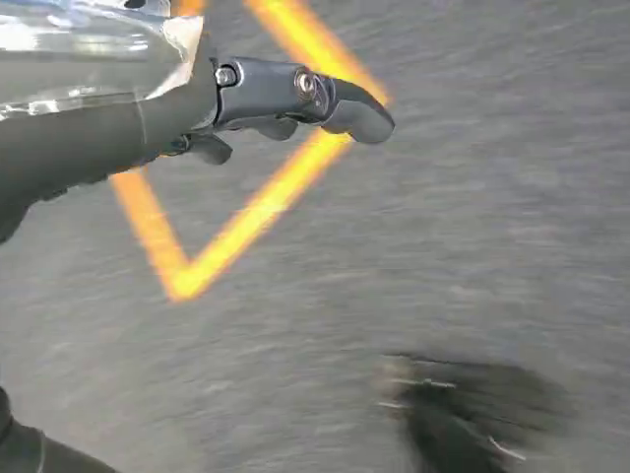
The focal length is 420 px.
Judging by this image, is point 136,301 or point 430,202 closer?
point 430,202

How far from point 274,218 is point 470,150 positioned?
0.252 meters

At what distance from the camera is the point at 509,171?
44.2 centimetres

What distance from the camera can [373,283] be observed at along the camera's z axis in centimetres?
50.9

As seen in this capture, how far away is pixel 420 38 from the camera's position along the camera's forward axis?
0.471 meters

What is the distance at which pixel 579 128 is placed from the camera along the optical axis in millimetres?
415

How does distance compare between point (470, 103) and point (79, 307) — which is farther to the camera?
point (79, 307)

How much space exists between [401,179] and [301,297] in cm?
19.4

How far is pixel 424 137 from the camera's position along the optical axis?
0.476 m

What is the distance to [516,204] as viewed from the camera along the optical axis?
441 millimetres

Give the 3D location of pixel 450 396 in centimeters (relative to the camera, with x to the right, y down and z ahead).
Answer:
(15.0, 17.8, 47.6)

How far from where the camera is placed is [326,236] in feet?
1.742

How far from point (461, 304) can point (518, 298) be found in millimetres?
57

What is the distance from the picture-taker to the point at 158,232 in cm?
65.4

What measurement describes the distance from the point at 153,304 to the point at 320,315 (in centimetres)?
29.6

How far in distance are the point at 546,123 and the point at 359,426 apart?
400 mm

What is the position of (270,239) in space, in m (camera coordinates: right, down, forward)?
(-0.061, 0.005, 0.567)

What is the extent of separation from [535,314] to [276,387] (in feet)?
1.095

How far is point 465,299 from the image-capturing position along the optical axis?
0.467 m

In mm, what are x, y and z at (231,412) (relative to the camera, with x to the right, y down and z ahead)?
(-123, 259, 611)

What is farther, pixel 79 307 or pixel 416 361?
pixel 79 307
